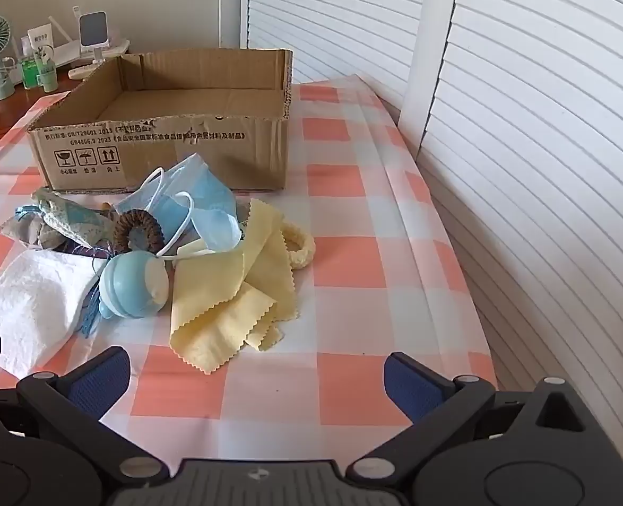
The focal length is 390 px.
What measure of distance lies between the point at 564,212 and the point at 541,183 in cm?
4.0

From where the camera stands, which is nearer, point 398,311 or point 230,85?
point 398,311

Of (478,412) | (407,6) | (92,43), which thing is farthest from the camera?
(92,43)

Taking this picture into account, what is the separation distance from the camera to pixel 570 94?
0.951 ft

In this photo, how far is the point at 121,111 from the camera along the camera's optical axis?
457 millimetres

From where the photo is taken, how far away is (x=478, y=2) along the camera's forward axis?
34.1 cm

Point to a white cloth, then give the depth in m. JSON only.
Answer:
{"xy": [28, 301], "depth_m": 0.237}

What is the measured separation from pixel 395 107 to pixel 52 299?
1.764 ft

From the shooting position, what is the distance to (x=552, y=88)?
1.007 feet

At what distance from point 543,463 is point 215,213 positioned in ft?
0.790

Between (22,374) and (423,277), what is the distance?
0.302 metres

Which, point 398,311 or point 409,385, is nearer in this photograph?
point 409,385

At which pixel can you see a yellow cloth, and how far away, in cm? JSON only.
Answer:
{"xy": [230, 306], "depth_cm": 25.9}

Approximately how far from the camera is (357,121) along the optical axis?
19.70 inches

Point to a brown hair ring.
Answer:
(137,229)

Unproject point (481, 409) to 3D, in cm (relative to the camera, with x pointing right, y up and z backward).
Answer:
(3.8, -3.3, -7.6)

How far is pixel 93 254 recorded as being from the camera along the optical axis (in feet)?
0.906

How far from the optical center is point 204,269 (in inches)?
10.49

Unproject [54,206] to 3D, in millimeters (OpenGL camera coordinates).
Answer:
(-205, 39, -269)

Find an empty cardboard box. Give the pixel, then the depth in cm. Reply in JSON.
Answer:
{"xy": [166, 131], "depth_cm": 31.2}

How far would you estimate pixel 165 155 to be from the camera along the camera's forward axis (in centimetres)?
32.9
